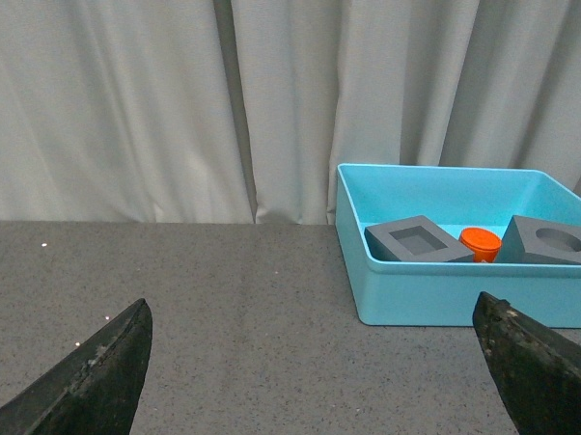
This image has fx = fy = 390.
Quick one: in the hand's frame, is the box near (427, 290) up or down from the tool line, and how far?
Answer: It's 18.6 cm down in the gripper's frame.
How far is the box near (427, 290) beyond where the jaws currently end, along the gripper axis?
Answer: Roughly 24.6 cm.
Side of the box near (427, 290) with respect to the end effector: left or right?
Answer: I'd say right.
